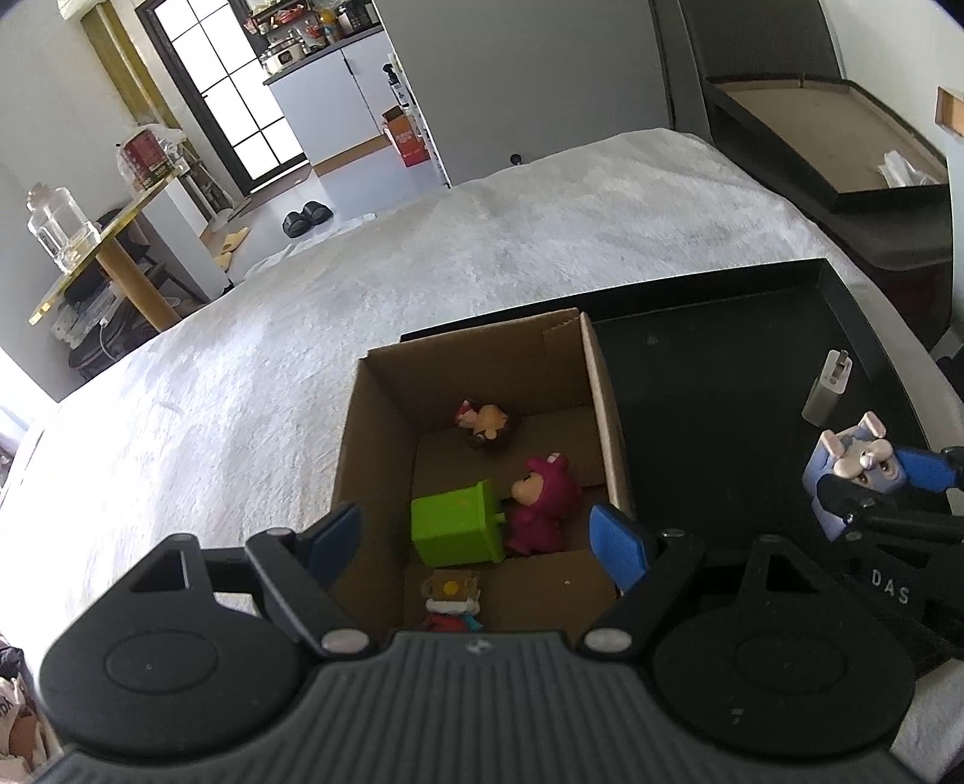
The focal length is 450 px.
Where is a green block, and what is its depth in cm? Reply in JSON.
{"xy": [453, 526], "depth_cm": 24.8}
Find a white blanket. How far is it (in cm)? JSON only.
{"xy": [212, 431], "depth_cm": 46.8}
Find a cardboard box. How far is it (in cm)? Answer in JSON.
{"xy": [413, 151], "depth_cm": 185.7}
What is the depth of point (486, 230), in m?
0.537
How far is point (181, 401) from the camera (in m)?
0.544
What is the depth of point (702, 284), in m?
0.332
